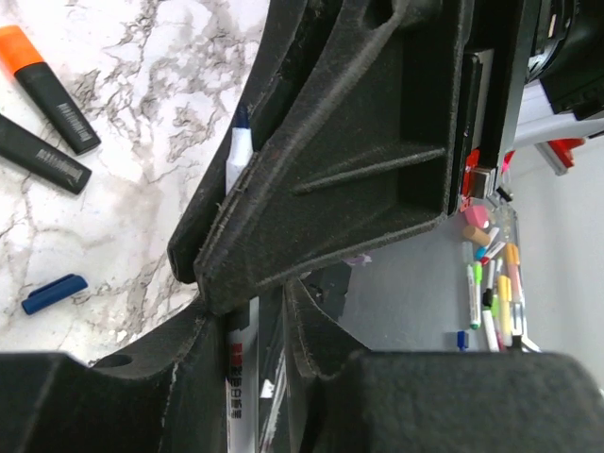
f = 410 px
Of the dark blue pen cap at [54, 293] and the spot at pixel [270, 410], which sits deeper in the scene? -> the spot at pixel [270, 410]
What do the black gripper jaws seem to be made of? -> They seem to be made of black plastic.
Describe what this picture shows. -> Black gripper jaws hold a white pen with a dark blue tip, with markers and a loose blue cap on a marbled surface and more colorful markers in the background.
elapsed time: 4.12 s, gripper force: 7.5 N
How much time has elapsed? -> The elapsed time is 4.12 s.
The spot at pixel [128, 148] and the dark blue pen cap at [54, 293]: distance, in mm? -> 142 mm
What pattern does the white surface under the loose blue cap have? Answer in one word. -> Marble
